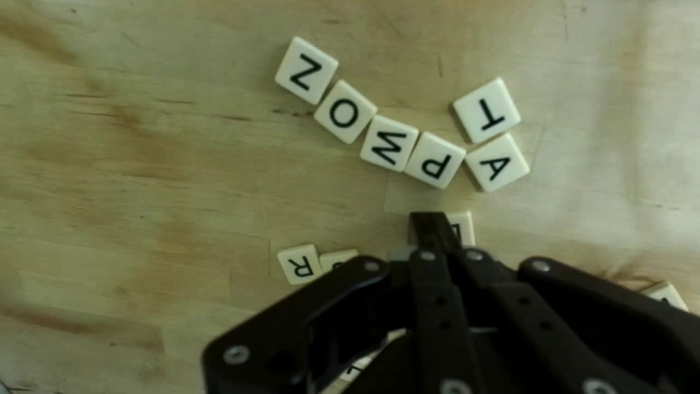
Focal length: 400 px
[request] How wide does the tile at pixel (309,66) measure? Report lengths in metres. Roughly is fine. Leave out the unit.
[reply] 0.02
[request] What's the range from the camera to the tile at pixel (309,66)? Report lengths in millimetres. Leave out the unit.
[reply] 149
